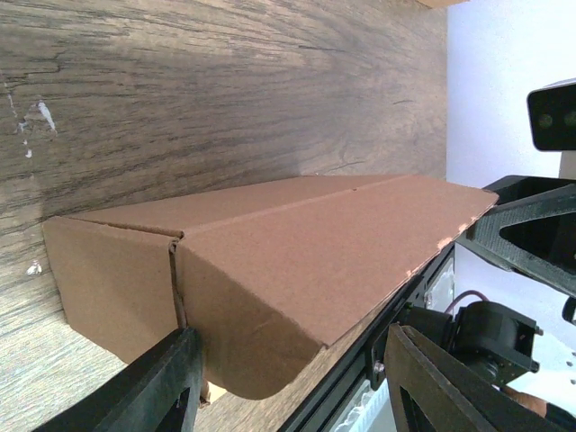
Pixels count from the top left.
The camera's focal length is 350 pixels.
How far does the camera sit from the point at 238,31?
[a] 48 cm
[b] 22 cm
b
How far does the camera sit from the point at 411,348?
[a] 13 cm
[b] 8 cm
b
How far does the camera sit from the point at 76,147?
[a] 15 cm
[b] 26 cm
a
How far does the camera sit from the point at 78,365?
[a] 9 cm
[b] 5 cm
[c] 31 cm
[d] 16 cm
d
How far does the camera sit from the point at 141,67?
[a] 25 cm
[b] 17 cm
b
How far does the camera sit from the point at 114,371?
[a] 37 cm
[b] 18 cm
b
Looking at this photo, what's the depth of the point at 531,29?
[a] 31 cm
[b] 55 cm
b
